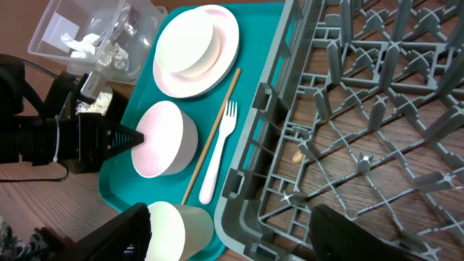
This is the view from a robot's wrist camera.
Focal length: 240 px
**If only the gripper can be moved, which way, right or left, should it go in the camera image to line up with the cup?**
left

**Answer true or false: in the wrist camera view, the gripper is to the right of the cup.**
true

